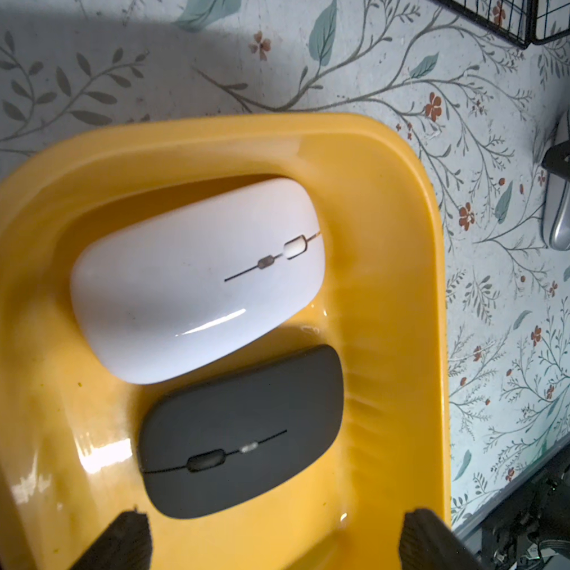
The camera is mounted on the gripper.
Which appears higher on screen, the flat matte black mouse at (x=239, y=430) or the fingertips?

the flat matte black mouse at (x=239, y=430)

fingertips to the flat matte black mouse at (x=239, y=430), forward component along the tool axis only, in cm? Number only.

5.8

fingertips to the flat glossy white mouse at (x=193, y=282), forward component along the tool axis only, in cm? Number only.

6.5

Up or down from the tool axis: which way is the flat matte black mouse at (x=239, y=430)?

down

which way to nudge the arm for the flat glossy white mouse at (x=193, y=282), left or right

left

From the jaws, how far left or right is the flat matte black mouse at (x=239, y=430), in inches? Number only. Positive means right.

-0.5

